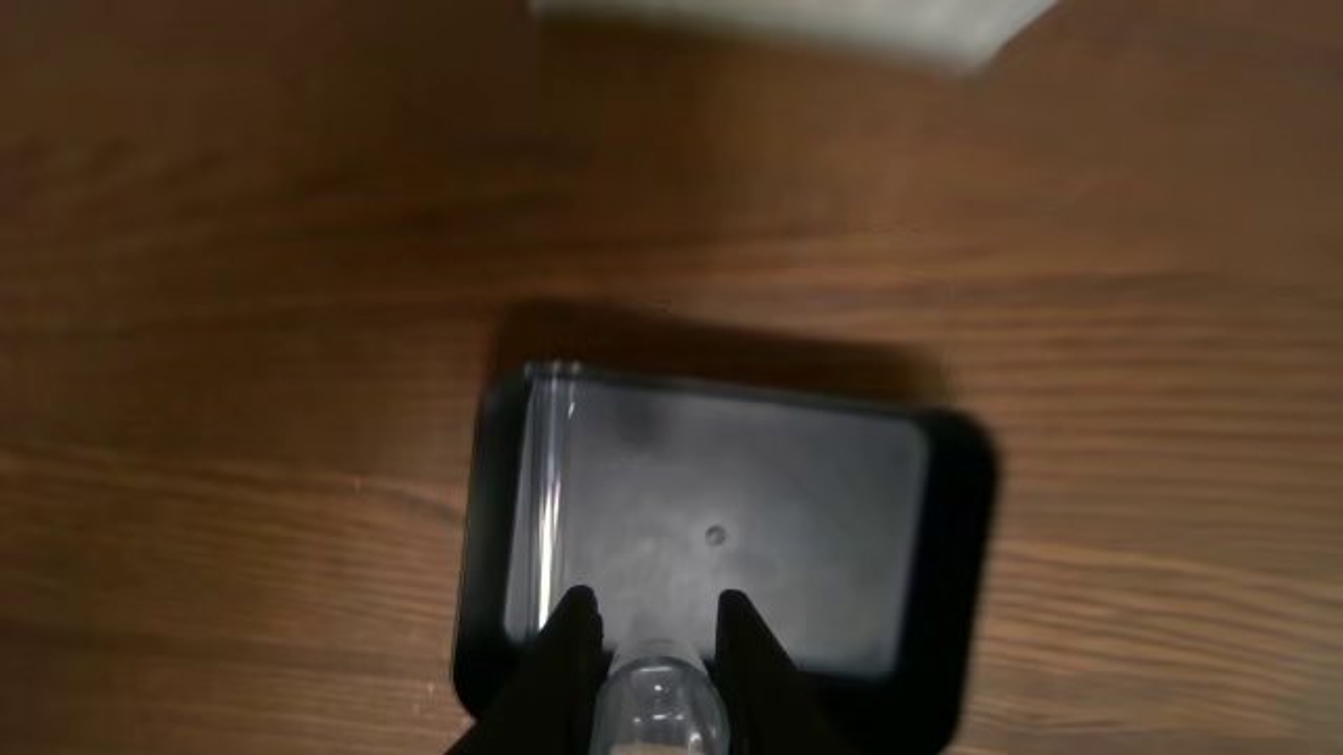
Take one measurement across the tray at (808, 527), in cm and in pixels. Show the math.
Physical size: about 19.0 cm
Edge pixels: (466, 530), (979, 585)
Size in pixels = sqrt((979 - 466)^2 + (585 - 530)^2) = 516 px
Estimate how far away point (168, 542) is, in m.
0.270
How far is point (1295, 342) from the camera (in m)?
0.287
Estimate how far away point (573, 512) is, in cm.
27.4
